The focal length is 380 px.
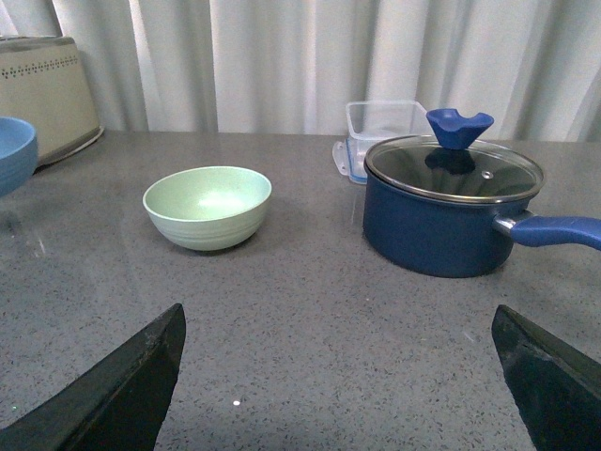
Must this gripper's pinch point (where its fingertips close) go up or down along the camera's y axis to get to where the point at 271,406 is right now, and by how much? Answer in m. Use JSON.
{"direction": "down", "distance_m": 0.095}

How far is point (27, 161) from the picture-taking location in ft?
1.247

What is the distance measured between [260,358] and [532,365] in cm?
22.4

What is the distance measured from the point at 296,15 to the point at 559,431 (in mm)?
736

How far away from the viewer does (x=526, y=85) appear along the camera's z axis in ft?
2.340

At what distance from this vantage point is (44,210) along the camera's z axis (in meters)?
0.484

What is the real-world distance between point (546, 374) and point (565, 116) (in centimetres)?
82.6

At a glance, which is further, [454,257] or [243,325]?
[454,257]

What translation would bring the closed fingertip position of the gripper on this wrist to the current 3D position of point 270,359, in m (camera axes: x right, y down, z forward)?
(-0.030, 0.075, 0.180)

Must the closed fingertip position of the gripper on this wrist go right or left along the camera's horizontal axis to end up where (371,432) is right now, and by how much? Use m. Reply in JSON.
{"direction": "right", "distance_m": 0.036}

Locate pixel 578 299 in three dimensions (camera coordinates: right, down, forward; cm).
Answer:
(25.4, 6.4, 33.9)

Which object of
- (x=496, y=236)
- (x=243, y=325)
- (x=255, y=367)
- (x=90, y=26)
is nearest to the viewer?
(x=255, y=367)

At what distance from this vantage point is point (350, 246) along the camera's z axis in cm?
41.1

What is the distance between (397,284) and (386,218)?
65 millimetres

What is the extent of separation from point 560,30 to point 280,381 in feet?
2.611

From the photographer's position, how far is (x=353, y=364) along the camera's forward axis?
0.905 ft

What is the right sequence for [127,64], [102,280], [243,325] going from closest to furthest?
1. [243,325]
2. [102,280]
3. [127,64]

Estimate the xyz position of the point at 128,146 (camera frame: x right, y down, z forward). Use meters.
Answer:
(-0.327, -0.159, 0.704)

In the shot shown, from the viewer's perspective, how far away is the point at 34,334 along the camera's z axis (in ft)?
0.987

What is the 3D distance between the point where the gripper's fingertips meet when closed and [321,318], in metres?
0.222

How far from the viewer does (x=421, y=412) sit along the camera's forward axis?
0.798 ft

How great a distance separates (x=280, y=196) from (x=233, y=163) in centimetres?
15.5

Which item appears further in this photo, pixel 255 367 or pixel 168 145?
pixel 168 145

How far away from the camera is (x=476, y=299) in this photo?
33.8 cm

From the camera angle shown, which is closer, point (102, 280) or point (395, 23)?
point (102, 280)

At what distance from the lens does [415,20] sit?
634 mm

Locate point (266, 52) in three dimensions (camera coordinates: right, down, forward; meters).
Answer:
(-0.067, -0.343, 0.719)
